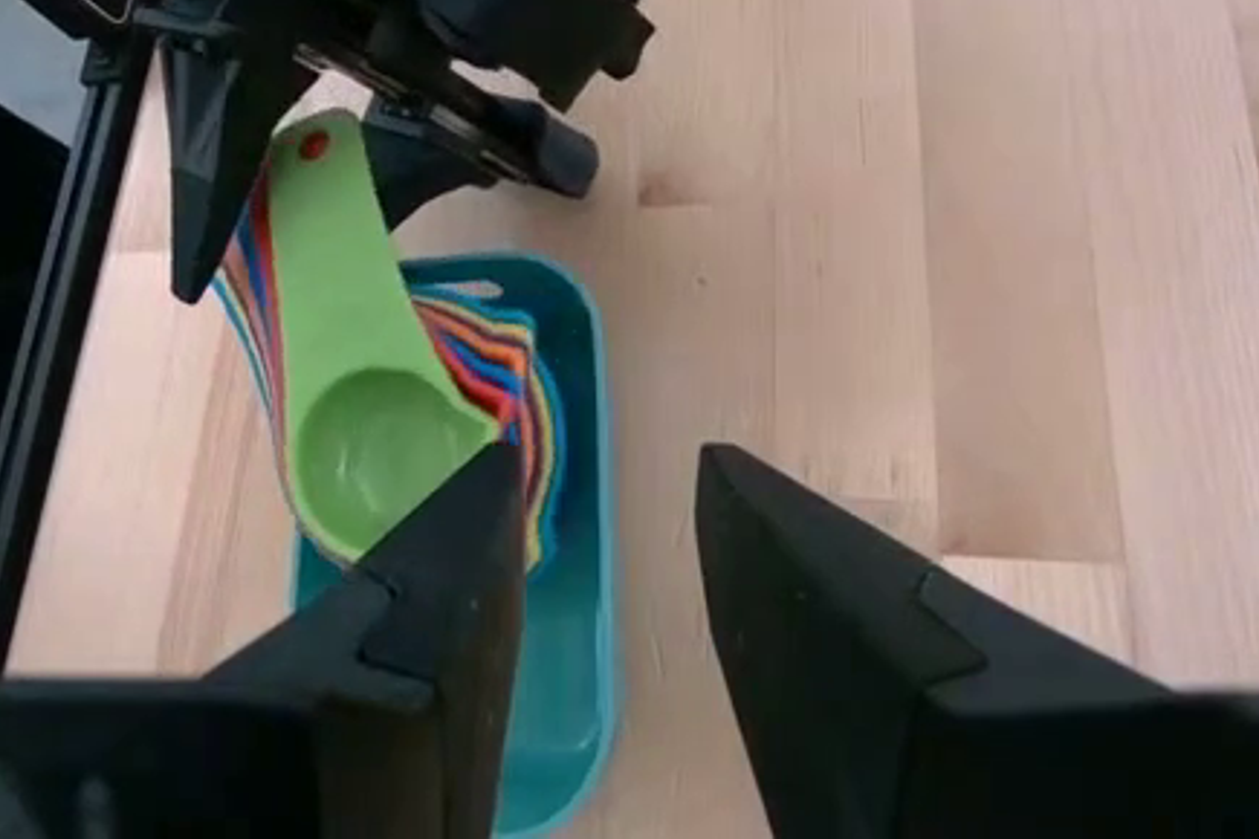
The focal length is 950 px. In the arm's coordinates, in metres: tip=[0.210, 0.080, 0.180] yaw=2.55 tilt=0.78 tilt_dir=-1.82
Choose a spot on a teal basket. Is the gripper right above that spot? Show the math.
Teal basket: at (580, 449)
Where the gripper would land: (762, 594)
Offset right in the picture ~ -0.053 m
Offset up in the picture ~ 0.046 m
Picture right, in the arm's axes = (cos(yaw), sin(yaw)) = (cos(2.55), sin(2.55)) = (-0.830, 0.558)
Picture up, in the arm's axes = (-sin(yaw), cos(yaw)) = (-0.558, -0.830)
Move = offset right * picture right + offset up * picture up = -0.053 * (-0.830, 0.558) + 0.046 * (-0.558, -0.830) = (0.018, -0.068) m
Target = tip + move = (0.210, 0.080) + (0.018, -0.068) = (0.228, 0.012) m
Distance to move = sqrt(0.018**2 + (-0.068)**2) = 0.070 m
Lined up (within 0.02 m)? 0.070 >= 0.02, so no
